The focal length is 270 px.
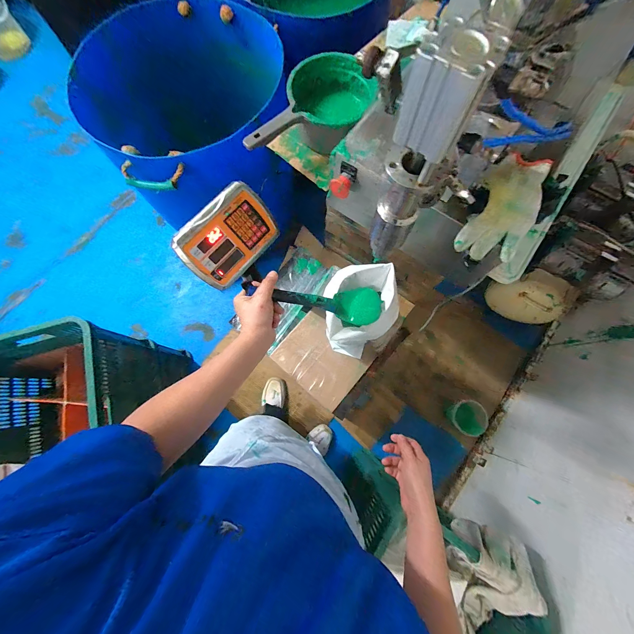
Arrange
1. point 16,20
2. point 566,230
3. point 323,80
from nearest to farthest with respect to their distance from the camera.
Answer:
point 323,80, point 566,230, point 16,20

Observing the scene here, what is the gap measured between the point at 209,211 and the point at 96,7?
1.000 meters

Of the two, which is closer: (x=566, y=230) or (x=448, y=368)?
(x=566, y=230)

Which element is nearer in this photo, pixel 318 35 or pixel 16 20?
pixel 318 35

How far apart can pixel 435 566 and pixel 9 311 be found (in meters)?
1.848

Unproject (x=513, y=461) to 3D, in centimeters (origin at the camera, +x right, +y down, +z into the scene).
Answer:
(71.2, 52.3, 98.4)

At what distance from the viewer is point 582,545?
62.7 centimetres

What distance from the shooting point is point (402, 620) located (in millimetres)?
231

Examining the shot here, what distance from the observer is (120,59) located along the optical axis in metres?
0.804

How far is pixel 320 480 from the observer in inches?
20.80

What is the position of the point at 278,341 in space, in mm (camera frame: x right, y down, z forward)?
(-107, 68, 750)

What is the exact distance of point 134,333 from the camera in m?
1.294

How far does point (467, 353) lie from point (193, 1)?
159.4 centimetres

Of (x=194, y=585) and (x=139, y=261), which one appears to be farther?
(x=139, y=261)

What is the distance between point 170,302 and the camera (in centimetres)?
135.4

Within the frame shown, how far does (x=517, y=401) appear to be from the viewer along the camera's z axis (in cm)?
117.6

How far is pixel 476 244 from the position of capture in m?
0.414

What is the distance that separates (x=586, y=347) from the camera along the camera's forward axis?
1037 mm

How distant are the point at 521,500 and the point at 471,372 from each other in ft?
1.736

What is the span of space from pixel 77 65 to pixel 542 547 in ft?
5.932

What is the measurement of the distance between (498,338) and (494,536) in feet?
2.708

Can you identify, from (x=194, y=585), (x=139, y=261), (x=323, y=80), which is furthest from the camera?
(x=139, y=261)

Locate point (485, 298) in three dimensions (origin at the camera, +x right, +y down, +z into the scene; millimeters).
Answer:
(734, -81, 1183)
